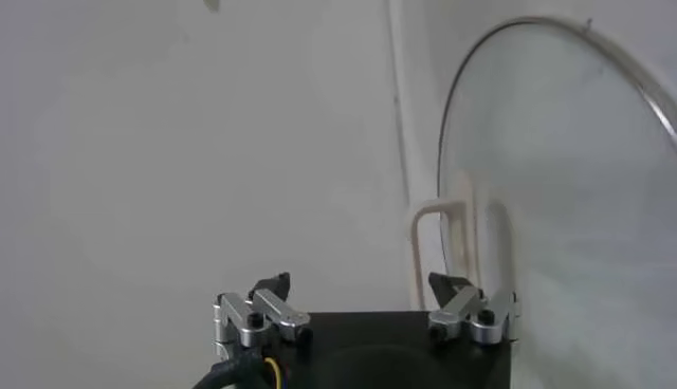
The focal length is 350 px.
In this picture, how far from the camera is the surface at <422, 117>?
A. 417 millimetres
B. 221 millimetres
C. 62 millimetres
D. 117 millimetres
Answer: A.
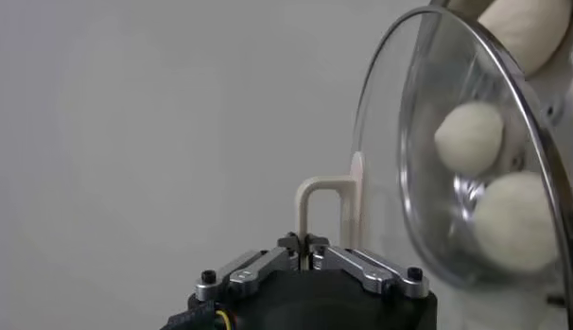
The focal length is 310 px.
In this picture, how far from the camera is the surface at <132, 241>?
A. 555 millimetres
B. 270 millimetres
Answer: A.
